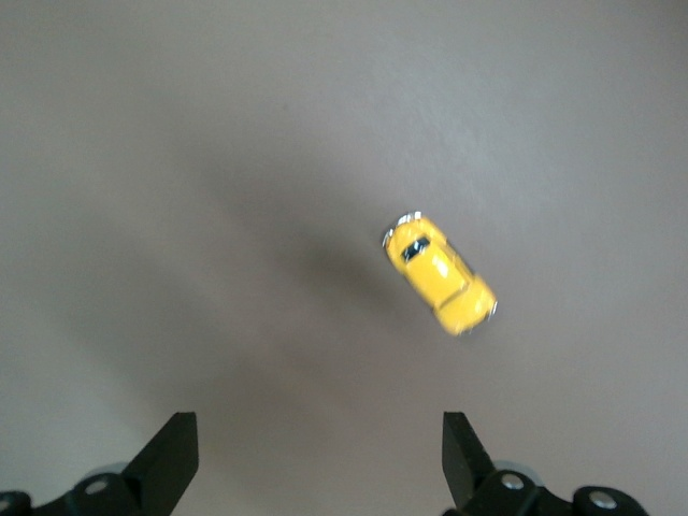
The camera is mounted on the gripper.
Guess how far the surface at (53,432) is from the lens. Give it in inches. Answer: 17.5 in.
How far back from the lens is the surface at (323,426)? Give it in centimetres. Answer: 41.4 cm.
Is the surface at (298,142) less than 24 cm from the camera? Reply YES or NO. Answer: NO.
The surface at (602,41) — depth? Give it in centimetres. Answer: 31.4 cm.
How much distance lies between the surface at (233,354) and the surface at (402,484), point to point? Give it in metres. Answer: 0.215 m.
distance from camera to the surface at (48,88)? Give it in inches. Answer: 14.5 in.
